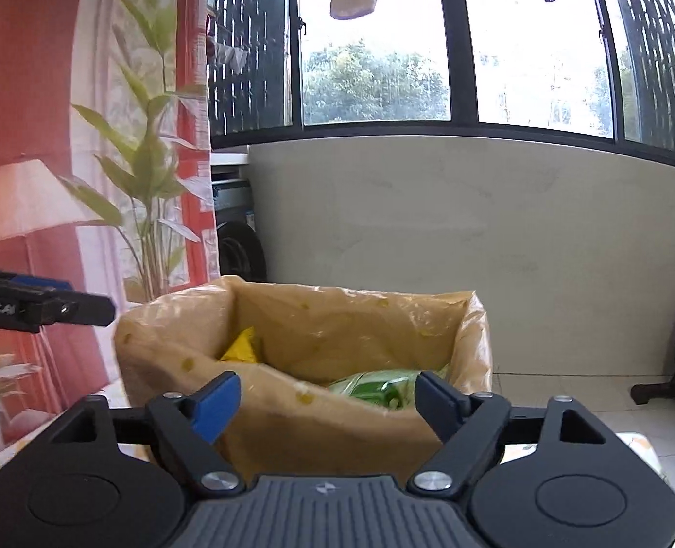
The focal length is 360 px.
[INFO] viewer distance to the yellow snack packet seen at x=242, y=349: 39.9 centimeters
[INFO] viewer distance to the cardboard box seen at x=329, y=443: 19.0 centimeters
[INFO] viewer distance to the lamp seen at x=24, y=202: 41.1 centimeters
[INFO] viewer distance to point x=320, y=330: 39.3 centimeters
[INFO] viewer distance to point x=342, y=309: 37.9 centimeters
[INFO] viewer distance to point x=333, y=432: 18.5 centimeters
